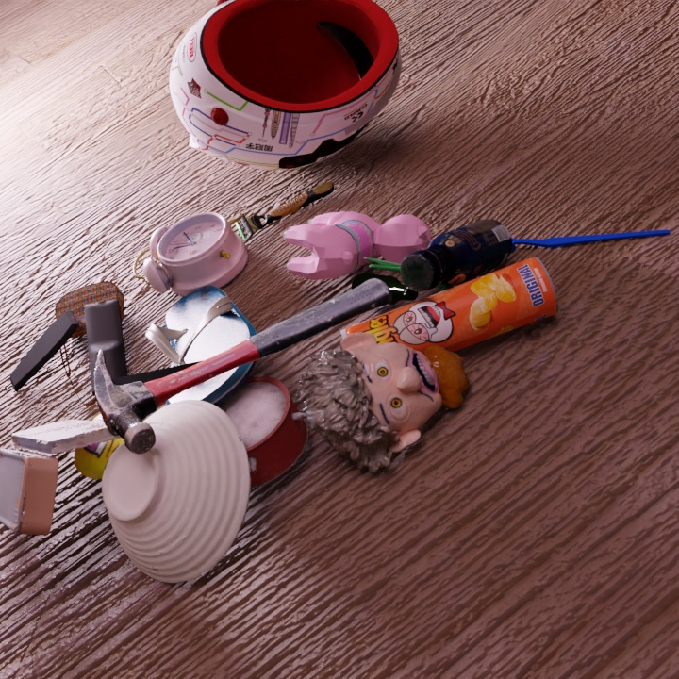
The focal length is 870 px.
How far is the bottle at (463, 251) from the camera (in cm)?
91.7
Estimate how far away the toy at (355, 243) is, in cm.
101.8
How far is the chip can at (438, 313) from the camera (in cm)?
89.1
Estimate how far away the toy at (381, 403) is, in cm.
83.1
